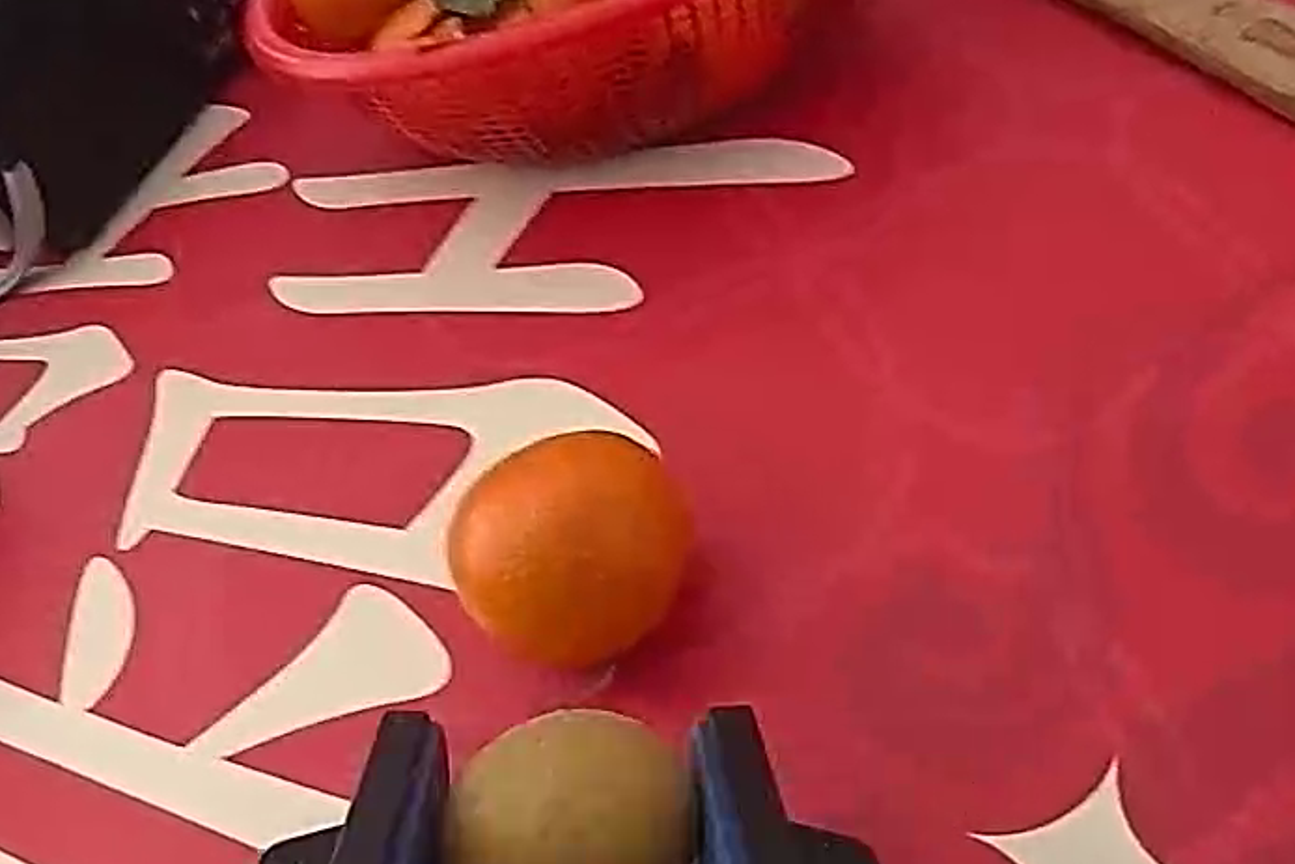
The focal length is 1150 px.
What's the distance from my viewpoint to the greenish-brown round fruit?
Roughly 10.5 cm.
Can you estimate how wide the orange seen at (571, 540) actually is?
I'd put it at 3.4 cm.
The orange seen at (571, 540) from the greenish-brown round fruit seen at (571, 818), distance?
I'd say 5.3 cm.
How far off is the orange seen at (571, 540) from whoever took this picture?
Maybe 15.3 cm.
